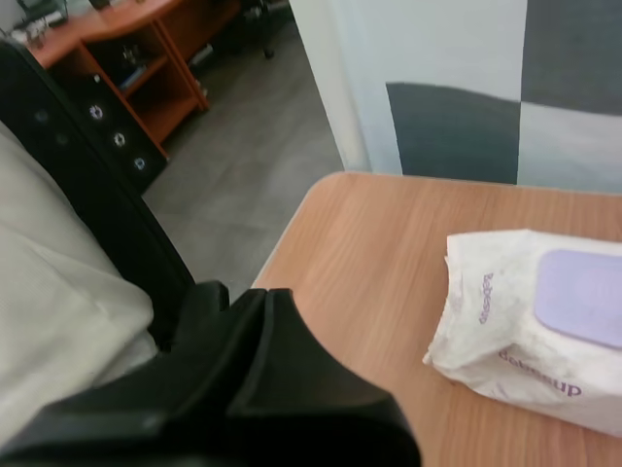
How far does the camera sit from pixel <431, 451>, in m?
0.267 m
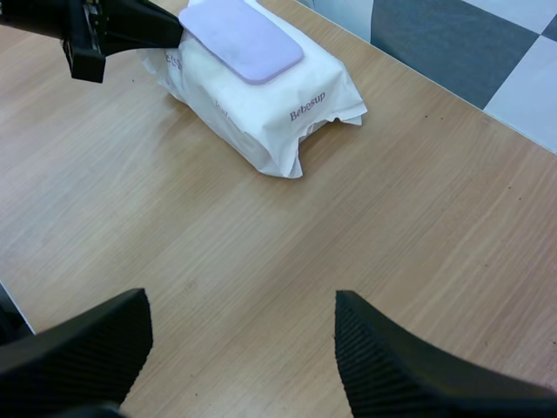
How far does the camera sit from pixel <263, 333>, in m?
0.272 m
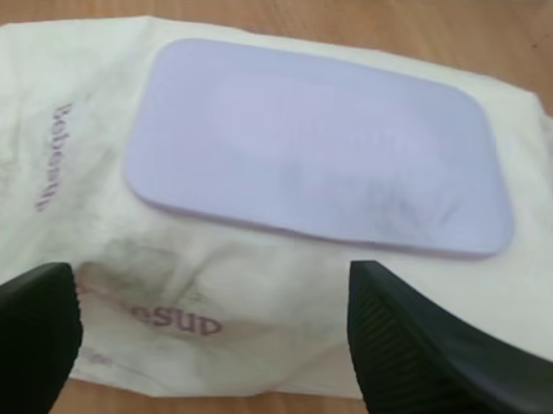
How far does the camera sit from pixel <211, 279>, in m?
0.124 m
